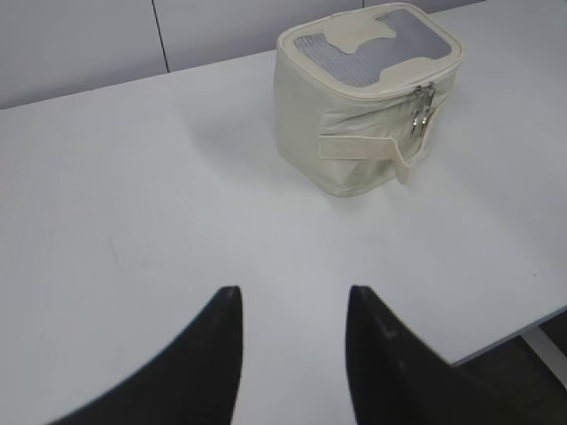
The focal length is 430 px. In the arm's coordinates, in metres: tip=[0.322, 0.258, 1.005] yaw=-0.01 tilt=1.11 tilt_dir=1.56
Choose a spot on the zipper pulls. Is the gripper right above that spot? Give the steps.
Zipper pulls: at (423, 114)
Where the gripper would land: below the image
Offset right in the image ≈ 0.139 m
Offset up in the image ≈ 0.310 m
Image right, in the arm's axes = (cos(yaw), sin(yaw)) = (cos(-0.01), sin(-0.01)) = (1.000, -0.010)
Image up, in the arm's axes = (-sin(yaw), cos(yaw)) = (0.010, 1.000)
Move = offset right * image right + offset up * image up = 0.139 * (1.000, -0.010) + 0.310 * (0.010, 1.000) = (0.142, 0.309) m
New position = tip + move = (0.322, 0.258) + (0.142, 0.309) = (0.464, 0.567) m
Length of the move = sqrt(0.142^2 + 0.309^2) = 0.340 m
Lined up (within 0.02 m)? 0.340 >= 0.02, so no
